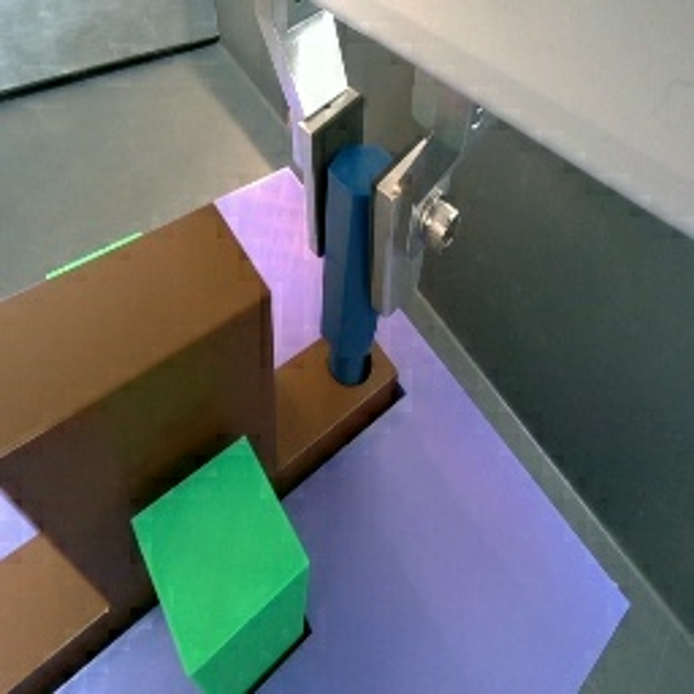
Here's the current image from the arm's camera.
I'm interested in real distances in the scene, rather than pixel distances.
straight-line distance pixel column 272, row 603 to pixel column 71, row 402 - 0.053 metres.
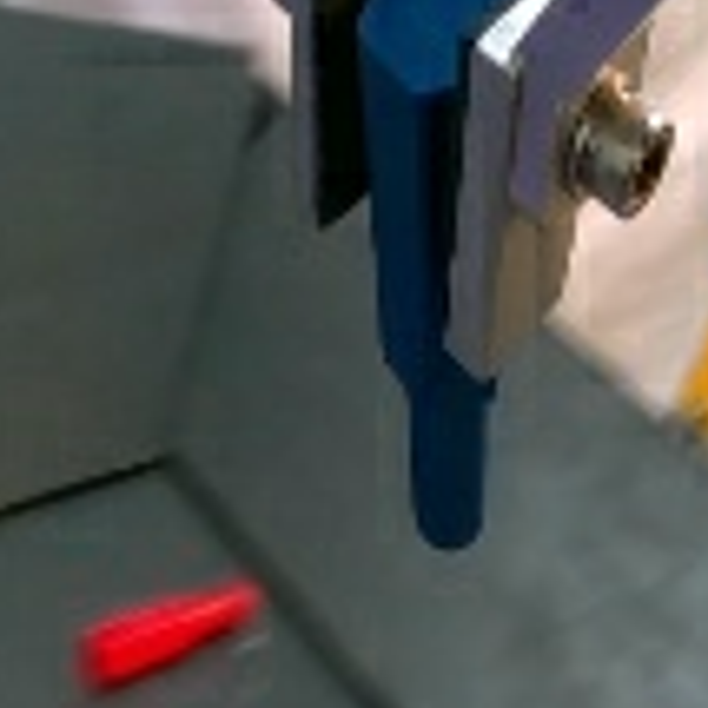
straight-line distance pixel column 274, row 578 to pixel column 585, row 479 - 0.184 metres.
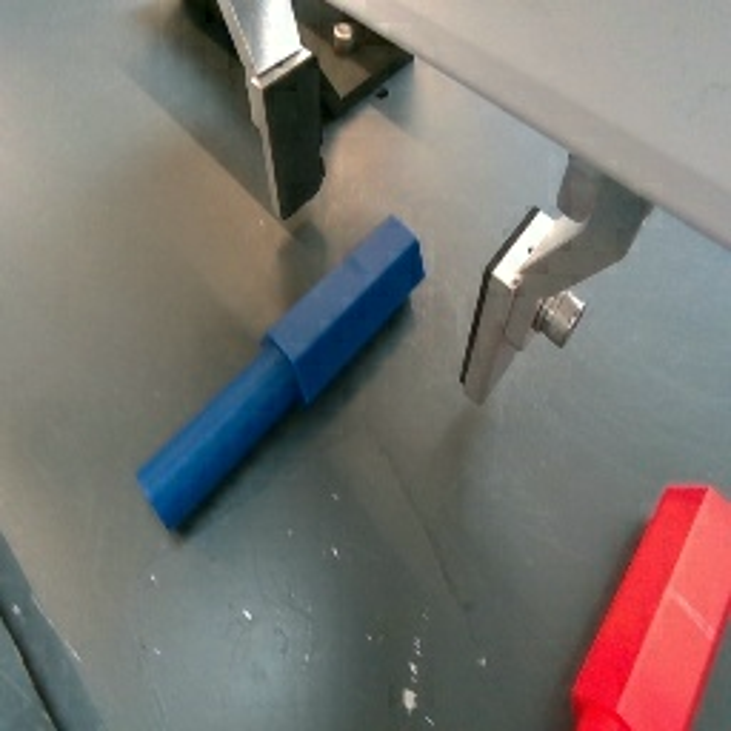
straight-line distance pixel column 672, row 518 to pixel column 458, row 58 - 0.106 metres.
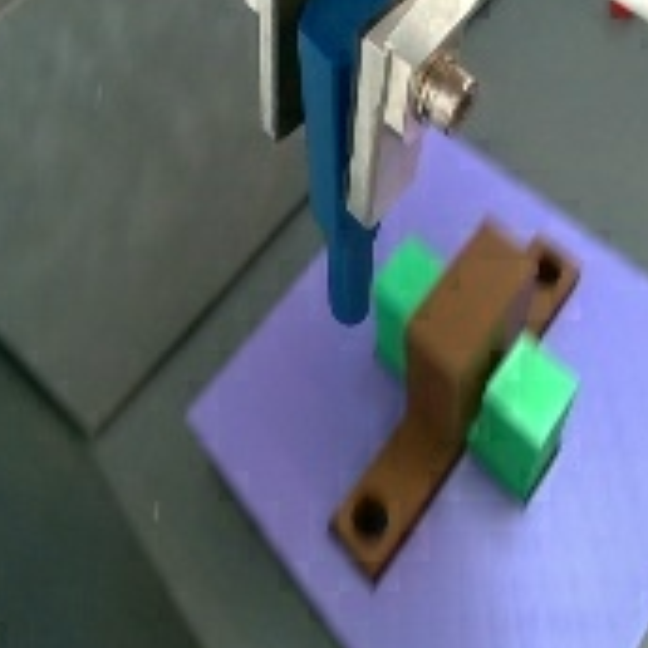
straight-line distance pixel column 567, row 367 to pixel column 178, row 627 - 0.248 metres.
